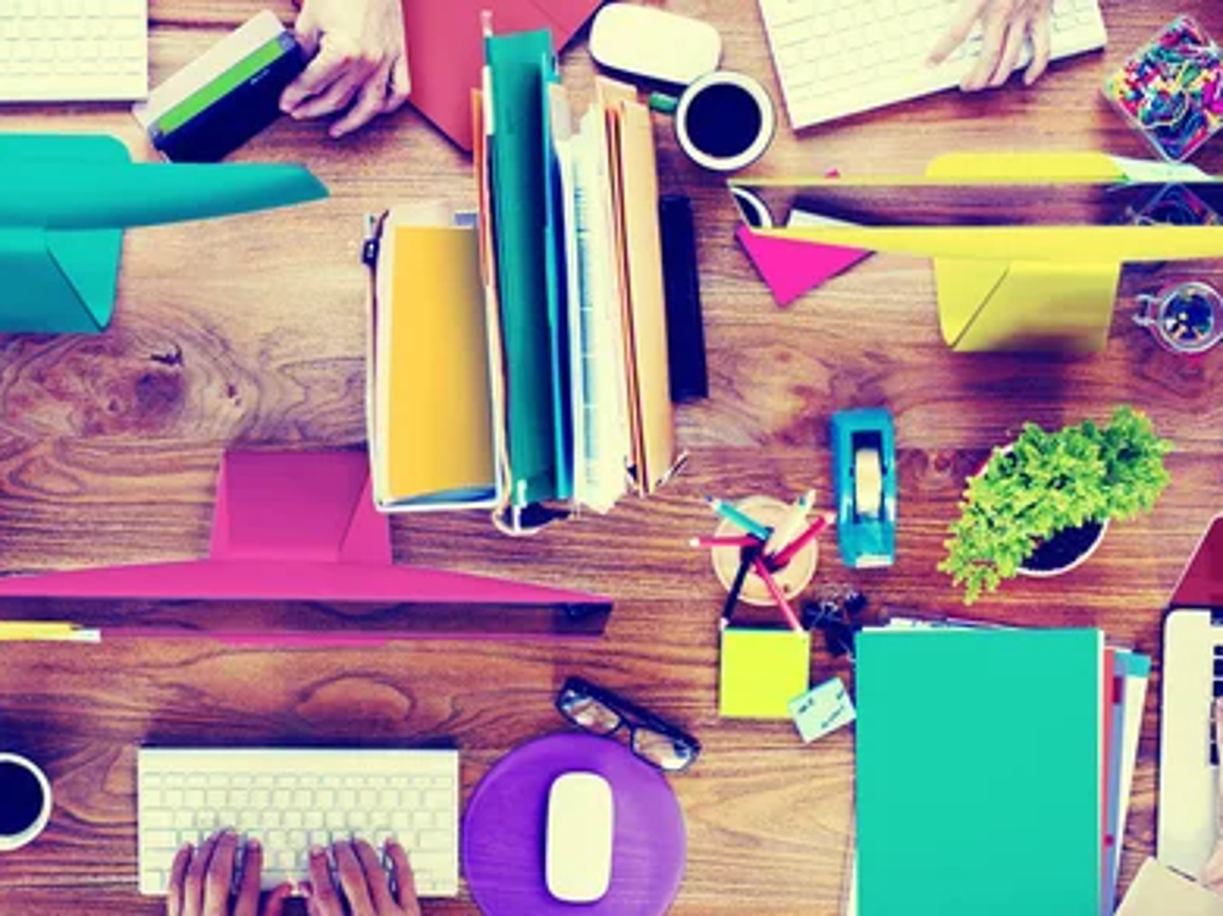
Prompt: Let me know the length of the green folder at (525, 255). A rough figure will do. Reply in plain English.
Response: Best guess, 0.3 meters.

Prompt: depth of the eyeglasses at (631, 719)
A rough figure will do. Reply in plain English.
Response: Its depth is about 1.6 meters.

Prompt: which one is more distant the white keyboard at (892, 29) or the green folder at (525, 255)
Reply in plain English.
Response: The white keyboard sits farther back.

